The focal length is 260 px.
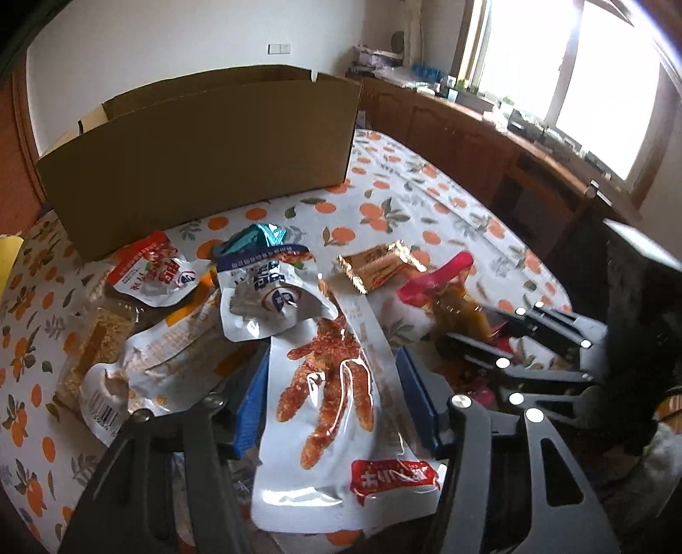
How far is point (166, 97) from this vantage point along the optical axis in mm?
250

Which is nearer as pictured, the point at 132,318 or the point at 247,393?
the point at 247,393

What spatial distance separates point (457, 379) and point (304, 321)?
0.11 m

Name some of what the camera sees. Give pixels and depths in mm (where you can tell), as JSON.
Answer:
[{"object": "gold packet", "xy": [380, 266], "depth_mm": 198}, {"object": "brown cardboard box", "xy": [205, 154], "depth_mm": 178}, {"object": "sesame bar", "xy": [94, 354]}, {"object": "teal foil packet", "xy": [260, 239], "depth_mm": 180}]

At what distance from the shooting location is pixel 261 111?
17.6cm

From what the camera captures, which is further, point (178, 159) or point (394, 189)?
point (394, 189)

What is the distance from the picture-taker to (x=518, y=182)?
97.6 cm

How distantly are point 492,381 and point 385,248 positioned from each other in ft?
0.42

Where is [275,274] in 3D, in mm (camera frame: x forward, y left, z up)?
(152, 37, 5)

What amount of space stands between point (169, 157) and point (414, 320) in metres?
0.23

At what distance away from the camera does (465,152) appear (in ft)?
3.85

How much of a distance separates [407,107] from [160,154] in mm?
1691

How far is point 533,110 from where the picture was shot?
3.416 ft

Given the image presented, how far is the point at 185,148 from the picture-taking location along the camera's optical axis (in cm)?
16.4

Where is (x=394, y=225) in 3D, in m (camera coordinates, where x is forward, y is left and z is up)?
(0.256, -0.056, 0.057)

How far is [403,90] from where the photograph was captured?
4.337ft

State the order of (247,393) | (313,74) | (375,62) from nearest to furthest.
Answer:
(247,393) → (313,74) → (375,62)

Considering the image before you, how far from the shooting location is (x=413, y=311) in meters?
0.19
